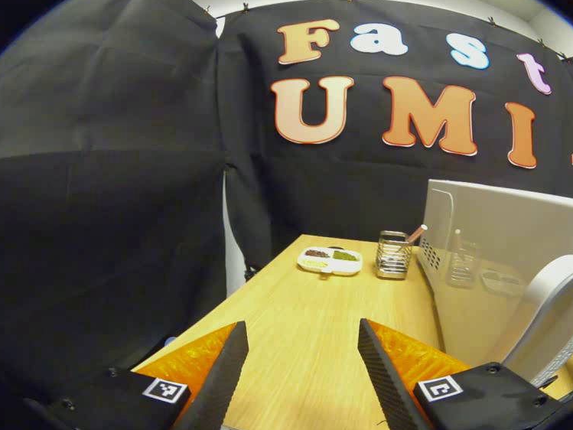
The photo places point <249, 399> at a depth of 0.20 m.
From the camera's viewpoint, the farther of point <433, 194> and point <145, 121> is point <145, 121>.
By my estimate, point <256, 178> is 1.08 m from the camera.
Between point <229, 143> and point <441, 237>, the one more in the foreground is point <441, 237>.
